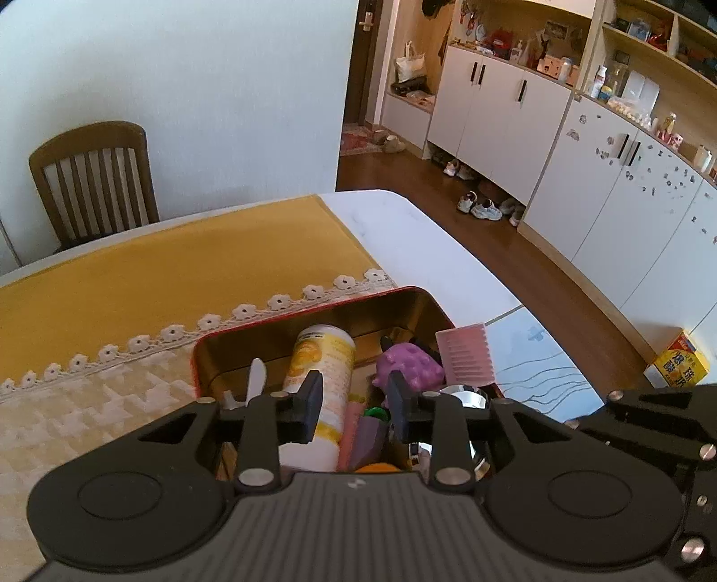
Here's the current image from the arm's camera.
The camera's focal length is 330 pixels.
how far behind the surface at [495, 290], depth-wise, is the surface at [590, 319] (metres)?
1.095 metres
Note to self: check how much farther the surface at [589, 306] is from the camera than the surface at [115, 292]. (in metres)
1.254 metres
Judging from the image, how far is the surface at [589, 306] from the surface at [590, 319] (metres)?
0.112 metres
For my depth test, please say which of the surface at [315, 313] and the surface at [363, 47] is the farther object.
the surface at [363, 47]
What's the depth to the surface at [423, 327] (metres)?
0.273 metres
